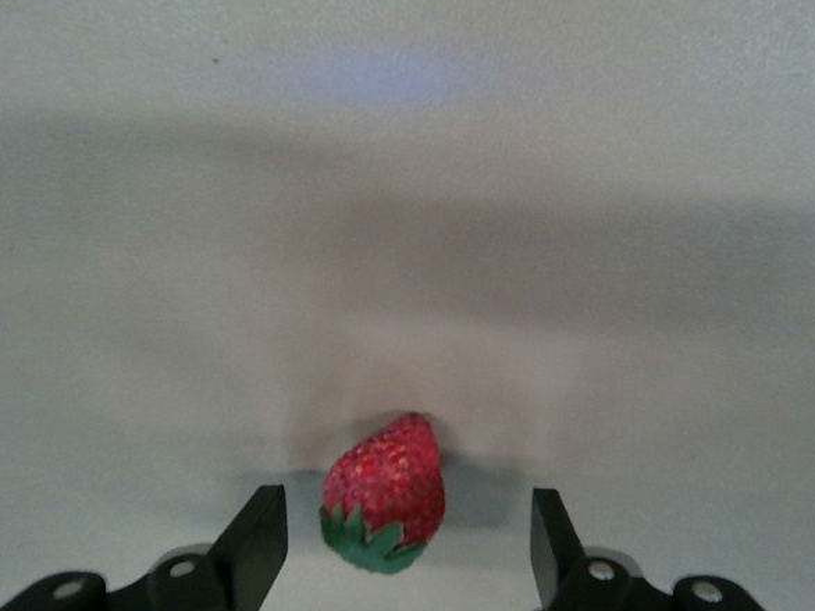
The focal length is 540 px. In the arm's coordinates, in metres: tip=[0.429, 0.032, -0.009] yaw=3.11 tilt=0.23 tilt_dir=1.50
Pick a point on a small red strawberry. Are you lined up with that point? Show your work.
Small red strawberry: pixel (381, 512)
Spot straight below the gripper: (413, 509)
Gap right in the picture ≈ -0.005 m
Gap up in the picture ≈ 0.021 m
Picture right, in the arm's axes = (cos(yaw), sin(yaw)) = (cos(3.11), sin(3.11)) = (-1.000, 0.032)
Picture up, in the arm's axes = (-sin(yaw), cos(yaw)) = (-0.032, -1.000)
Move = gap right × picture right + gap up × picture up = -0.005 × (-1.000, 0.032) + 0.021 × (-0.032, -1.000) = (0.004, -0.021) m
Goal = tip + move = (0.429, 0.032) + (0.004, -0.021) = (0.433, 0.011) m
Length of the move = √(0.004² + (-0.021)²) = 0.021 m
Lined up (within 0.02 m)? 0.021 ≥ 0.02, so no
